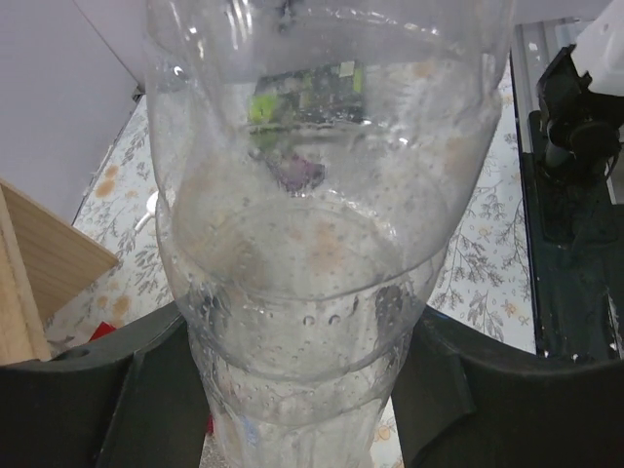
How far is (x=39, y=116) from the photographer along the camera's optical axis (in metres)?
0.64

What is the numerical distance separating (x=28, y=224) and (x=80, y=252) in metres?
0.08

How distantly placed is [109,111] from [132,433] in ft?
2.79

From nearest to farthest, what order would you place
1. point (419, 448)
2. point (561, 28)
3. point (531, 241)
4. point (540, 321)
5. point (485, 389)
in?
1. point (485, 389)
2. point (419, 448)
3. point (540, 321)
4. point (531, 241)
5. point (561, 28)

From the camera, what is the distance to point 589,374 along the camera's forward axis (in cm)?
4.3

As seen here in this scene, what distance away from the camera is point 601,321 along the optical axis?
0.37 m

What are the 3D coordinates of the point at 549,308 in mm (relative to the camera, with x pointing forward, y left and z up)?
(393, -255, -74)

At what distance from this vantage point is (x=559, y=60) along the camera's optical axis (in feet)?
1.20

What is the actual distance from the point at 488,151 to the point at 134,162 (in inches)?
23.59

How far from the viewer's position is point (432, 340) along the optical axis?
0.287ft

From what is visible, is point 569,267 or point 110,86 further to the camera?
point 110,86

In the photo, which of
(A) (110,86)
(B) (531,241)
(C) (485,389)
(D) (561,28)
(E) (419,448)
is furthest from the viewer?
(A) (110,86)

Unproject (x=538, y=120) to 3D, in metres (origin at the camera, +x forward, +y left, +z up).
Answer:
(0.503, -0.312, 0.156)

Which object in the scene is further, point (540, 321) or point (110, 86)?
point (110, 86)

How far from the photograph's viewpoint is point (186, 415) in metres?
0.10

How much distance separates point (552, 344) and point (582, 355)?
0.03m

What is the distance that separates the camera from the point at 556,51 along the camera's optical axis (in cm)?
56.2

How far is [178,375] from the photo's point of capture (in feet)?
0.31

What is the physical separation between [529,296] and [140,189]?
604 millimetres

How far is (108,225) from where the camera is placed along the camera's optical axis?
2.105ft

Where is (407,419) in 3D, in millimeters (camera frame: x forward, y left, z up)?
(105, -28, -50)

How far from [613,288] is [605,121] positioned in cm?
16.6

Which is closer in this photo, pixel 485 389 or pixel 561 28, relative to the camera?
pixel 485 389
